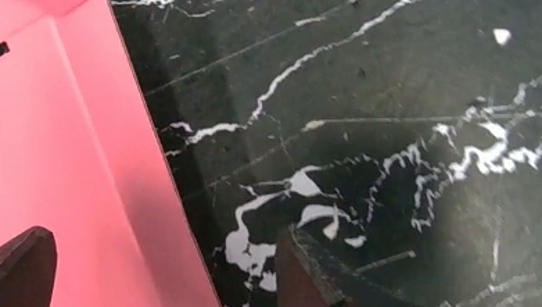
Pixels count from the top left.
Operator: Please compute the straight-line distance between pixel (x=237, y=295) and pixel (x=521, y=11).
A: 12.4 cm B: 19.3 cm
Robot: A
Operator: Please compute the straight-line distance between pixel (x=112, y=67) and pixel (x=258, y=252).
A: 12.4 cm B: 7.7 cm C: 20.0 cm
Robot: B
Operator: Please compute the straight-line distance between pixel (x=447, y=295) and pixel (x=264, y=18).
A: 21.3 cm B: 10.5 cm
Robot: B
Operator: Is pixel (x=112, y=67) or pixel (x=297, y=109) the nearer one?
A: pixel (x=112, y=67) B: pixel (x=297, y=109)
Robot: A
Operator: Along the viewing direction, how far away is pixel (x=264, y=18)?
A: 20.2 cm B: 28.7 cm C: 40.9 cm D: 14.2 cm
Robot: A
Operator: Work out how far pixel (x=521, y=11) is from the camera's viewpoint.
A: 199.8 cm B: 41.4 cm C: 91.0 cm D: 18.9 cm
Robot: D
Operator: Depth reading at pixel (x=237, y=295)?
A: 20.2 cm B: 39.9 cm C: 10.2 cm
Robot: A
